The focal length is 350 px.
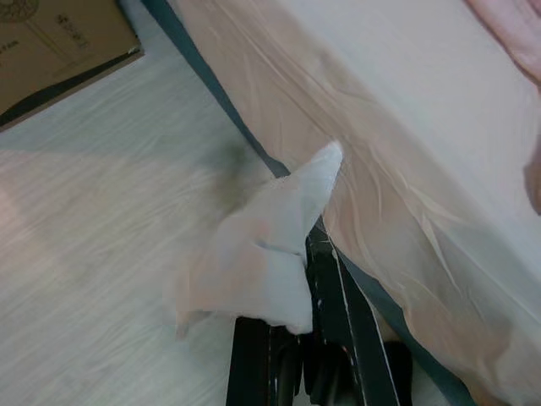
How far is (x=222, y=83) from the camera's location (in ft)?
1.690

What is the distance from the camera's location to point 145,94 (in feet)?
2.702

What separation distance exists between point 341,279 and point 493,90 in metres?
0.293

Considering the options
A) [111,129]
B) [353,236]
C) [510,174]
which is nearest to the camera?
[510,174]

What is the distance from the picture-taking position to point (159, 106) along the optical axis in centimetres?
81.6

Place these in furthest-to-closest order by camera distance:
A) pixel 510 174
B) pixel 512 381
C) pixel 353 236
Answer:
pixel 353 236 → pixel 512 381 → pixel 510 174

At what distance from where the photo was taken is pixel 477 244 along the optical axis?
0.284m

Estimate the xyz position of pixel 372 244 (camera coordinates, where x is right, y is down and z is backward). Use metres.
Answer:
(0.115, 0.055, -0.410)

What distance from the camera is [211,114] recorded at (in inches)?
31.90

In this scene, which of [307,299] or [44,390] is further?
[44,390]

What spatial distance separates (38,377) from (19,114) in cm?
56.7

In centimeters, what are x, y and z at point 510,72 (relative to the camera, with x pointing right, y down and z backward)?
(19.5, -10.4, -28.9)

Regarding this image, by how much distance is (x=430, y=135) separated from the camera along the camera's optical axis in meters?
0.287

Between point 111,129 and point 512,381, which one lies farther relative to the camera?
point 111,129

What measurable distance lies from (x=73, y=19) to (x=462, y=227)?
0.704 metres

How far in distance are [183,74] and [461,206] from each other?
733 millimetres

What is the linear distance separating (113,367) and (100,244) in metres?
0.248

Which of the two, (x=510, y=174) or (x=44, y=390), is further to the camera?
(x=44, y=390)

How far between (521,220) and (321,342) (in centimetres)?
27.4

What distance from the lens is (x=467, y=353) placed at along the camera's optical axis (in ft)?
1.228

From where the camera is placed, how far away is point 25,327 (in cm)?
69.2

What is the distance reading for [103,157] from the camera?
784 millimetres

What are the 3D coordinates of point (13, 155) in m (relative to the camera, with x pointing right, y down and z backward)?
(-0.599, -0.095, -0.786)
